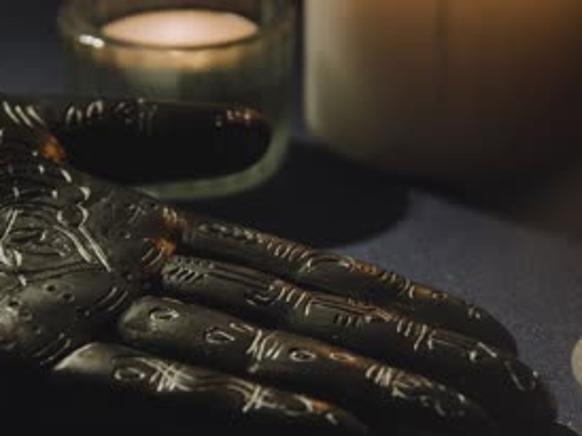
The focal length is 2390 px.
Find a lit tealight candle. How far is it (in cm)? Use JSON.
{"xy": [181, 28], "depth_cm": 59.5}
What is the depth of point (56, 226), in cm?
50.4
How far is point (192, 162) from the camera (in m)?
0.526
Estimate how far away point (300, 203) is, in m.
0.585
